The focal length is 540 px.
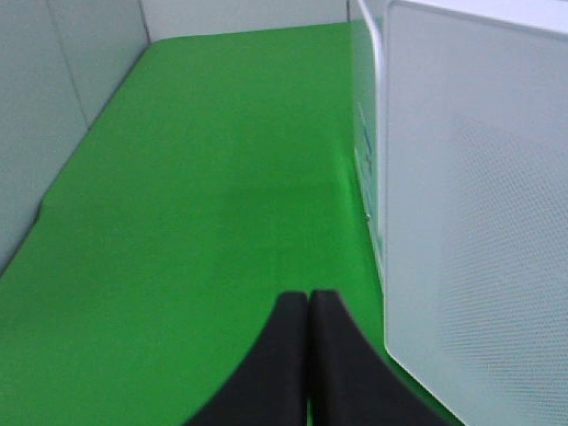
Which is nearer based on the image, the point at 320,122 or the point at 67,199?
the point at 67,199

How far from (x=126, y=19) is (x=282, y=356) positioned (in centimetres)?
108.6

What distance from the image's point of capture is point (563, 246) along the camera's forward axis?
21.1 cm

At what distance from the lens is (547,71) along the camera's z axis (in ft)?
0.624

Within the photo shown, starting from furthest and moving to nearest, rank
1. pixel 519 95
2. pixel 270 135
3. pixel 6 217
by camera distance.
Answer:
pixel 270 135 > pixel 6 217 > pixel 519 95

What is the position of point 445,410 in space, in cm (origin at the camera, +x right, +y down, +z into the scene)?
(10.5, 12.8, 35.5)

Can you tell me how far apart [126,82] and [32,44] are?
0.308 metres

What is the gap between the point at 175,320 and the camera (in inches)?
18.49

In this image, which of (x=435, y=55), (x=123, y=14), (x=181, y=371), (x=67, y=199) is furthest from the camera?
(x=123, y=14)

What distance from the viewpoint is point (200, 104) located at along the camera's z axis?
868mm

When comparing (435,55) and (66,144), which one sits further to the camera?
(66,144)

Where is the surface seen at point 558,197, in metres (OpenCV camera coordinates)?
(0.105, -0.006, 0.204)

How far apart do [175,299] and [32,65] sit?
0.387 metres

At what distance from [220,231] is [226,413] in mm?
502

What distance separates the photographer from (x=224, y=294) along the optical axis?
490 millimetres

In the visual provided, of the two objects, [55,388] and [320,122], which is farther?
[320,122]

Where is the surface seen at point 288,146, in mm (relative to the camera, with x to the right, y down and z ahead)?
(7, -89, 713)

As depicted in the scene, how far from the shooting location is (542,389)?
0.254 metres

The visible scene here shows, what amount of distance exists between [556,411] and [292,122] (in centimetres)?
57.9

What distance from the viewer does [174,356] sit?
17.12 inches

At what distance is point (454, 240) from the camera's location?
26.5 centimetres

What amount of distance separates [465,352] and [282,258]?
25.0 centimetres

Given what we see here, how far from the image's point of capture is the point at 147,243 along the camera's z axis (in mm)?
571
